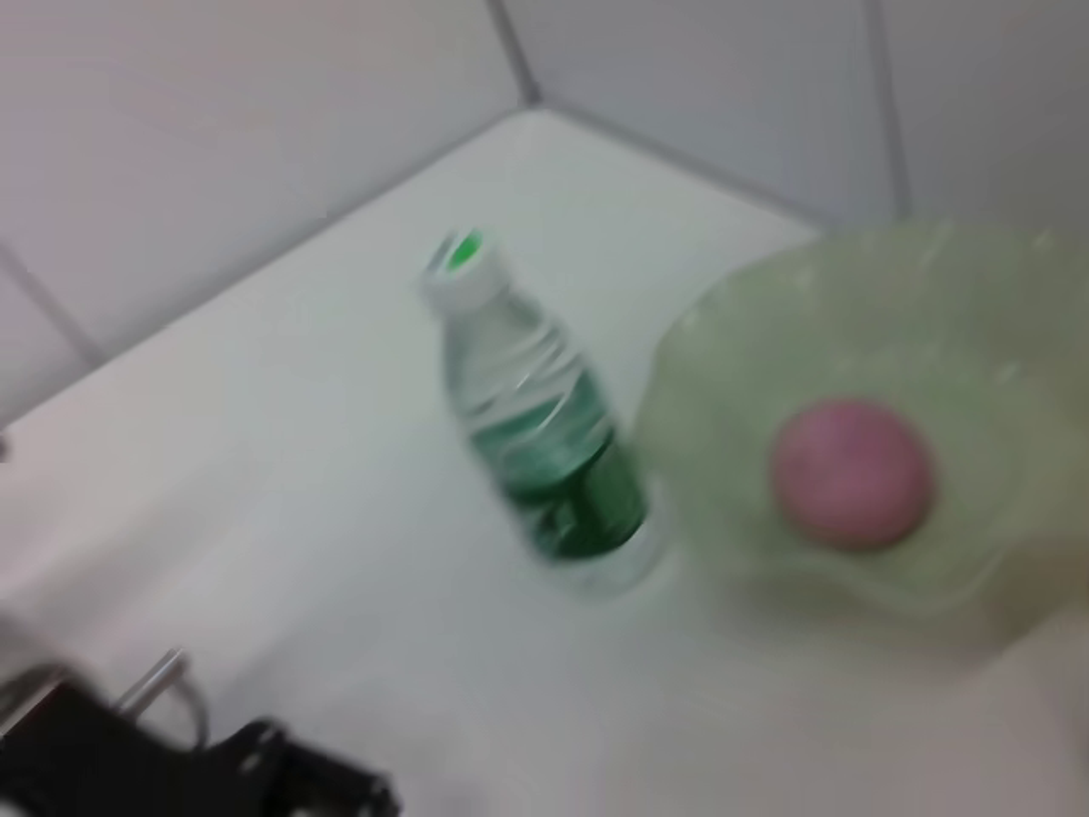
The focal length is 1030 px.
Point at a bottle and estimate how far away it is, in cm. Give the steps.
Position in the image: (535, 436)
Edge pixels: (468, 447), (598, 378)
Apparent span = √((598 − 468)² + (447 − 378)²) = 147 px
Actual span ≈ 5.7 cm
Distance = focal length × actual span / apparent span = 1030 × 5.7 / 147 = 39.9 cm
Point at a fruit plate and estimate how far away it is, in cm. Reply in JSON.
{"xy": [953, 325], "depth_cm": 47.7}
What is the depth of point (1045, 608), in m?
0.39
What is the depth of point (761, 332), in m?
0.49
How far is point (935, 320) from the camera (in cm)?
48.1
